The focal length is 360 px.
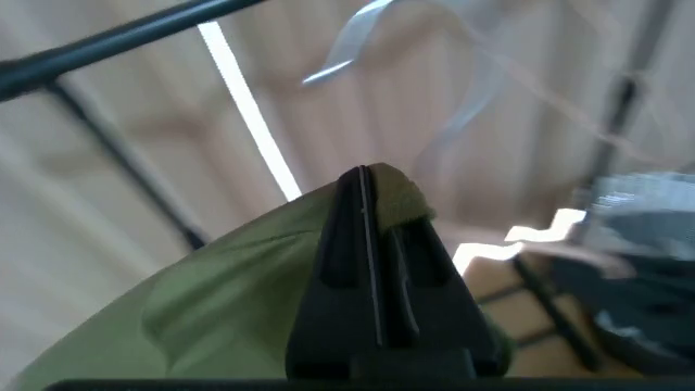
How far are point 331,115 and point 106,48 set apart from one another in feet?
1.474

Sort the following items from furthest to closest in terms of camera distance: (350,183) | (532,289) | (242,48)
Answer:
(532,289)
(242,48)
(350,183)

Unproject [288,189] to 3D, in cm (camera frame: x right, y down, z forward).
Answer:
(-12.8, -1.2, 83.2)

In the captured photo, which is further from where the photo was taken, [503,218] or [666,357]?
[503,218]

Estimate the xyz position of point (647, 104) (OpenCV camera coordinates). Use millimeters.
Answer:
(831, -245, 973)

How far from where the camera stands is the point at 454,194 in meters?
1.016

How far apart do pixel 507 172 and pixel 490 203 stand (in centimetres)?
12.1

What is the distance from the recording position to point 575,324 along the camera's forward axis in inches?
41.17

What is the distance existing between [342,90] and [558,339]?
0.944m

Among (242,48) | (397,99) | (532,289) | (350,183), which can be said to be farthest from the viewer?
(532,289)

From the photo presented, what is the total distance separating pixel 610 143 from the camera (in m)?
1.039

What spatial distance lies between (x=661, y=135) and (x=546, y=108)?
19.93 inches

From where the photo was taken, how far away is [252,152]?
731mm

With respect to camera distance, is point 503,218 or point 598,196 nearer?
point 598,196

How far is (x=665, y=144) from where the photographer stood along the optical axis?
1.105m

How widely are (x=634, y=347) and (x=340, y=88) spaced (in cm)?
93.9

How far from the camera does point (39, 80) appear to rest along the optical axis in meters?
0.330

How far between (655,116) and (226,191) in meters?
1.189

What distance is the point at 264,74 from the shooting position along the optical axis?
2.108 feet

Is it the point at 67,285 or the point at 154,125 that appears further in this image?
the point at 67,285

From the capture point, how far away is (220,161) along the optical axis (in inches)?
29.63

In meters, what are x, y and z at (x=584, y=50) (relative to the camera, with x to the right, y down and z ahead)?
(0.539, -0.322, 0.796)

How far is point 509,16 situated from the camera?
27.27 inches
